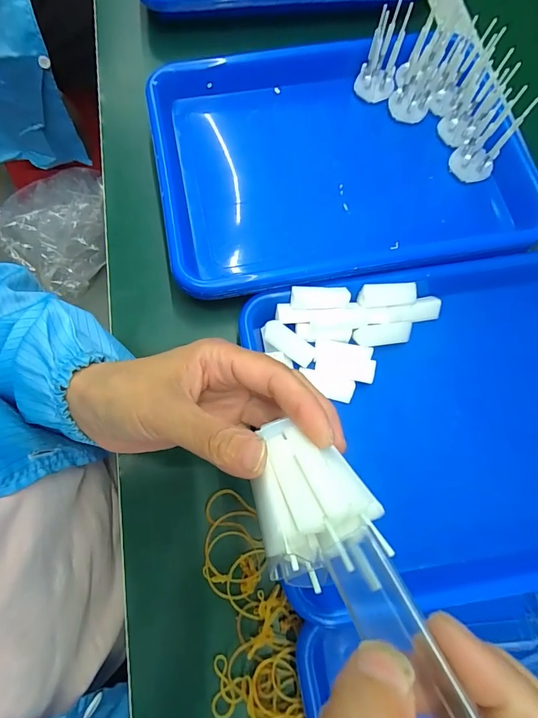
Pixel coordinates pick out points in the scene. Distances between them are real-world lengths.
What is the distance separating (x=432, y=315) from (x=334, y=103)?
0.806 ft

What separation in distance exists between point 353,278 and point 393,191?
0.117 metres

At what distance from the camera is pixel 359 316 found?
1.099 feet

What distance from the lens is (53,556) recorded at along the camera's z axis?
24.6 cm

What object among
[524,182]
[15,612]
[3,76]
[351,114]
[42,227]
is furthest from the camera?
[42,227]

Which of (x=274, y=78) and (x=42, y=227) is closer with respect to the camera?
(x=274, y=78)

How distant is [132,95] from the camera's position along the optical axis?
2.201ft

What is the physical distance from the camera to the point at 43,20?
28.42 inches

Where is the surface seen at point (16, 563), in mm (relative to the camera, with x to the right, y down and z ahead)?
(-143, 115, 210)

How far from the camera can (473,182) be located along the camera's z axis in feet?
1.289

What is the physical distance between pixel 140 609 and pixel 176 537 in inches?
2.11

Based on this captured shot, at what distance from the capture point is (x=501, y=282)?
0.371 metres

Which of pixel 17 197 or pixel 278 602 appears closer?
pixel 278 602

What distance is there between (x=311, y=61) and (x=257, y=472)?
0.420 metres

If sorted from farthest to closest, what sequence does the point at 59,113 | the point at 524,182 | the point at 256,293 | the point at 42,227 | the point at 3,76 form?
the point at 42,227
the point at 59,113
the point at 3,76
the point at 524,182
the point at 256,293

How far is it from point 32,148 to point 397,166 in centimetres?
93.9

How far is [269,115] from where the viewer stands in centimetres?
41.6

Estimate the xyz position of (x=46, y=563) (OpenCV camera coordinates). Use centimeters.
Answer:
(-14.1, 12.9, 23.6)

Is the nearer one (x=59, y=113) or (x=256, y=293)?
(x=256, y=293)

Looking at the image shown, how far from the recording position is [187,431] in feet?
0.586

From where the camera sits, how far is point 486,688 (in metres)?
0.106

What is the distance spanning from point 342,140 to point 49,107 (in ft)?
2.448

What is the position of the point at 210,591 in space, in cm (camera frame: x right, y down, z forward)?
(-4.4, 17.1, 28.6)
